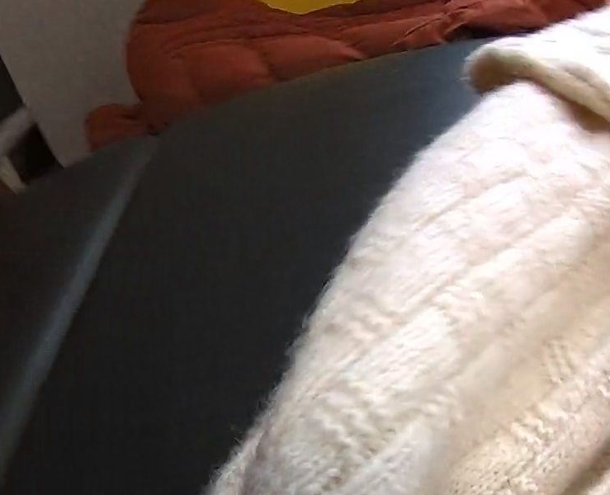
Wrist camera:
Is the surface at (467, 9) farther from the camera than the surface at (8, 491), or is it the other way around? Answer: The surface at (467, 9)
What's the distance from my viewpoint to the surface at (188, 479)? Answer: 15.7cm
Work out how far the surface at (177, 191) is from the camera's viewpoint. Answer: 32.2cm
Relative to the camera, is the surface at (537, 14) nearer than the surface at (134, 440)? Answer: No
